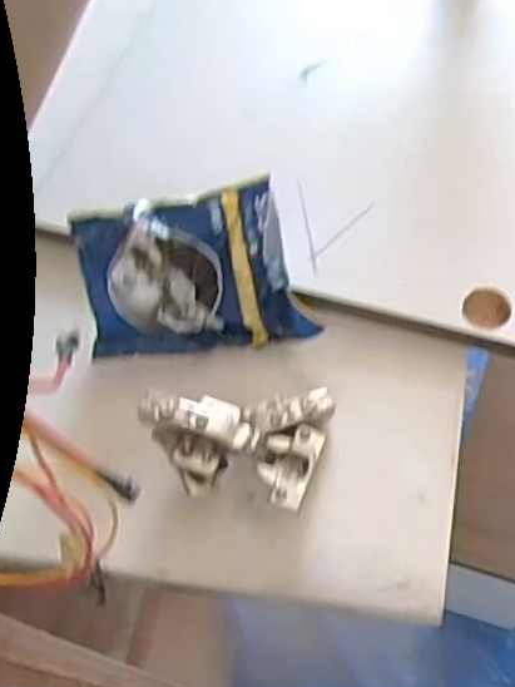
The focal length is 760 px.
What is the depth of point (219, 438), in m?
0.478
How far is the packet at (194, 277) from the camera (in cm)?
54.2
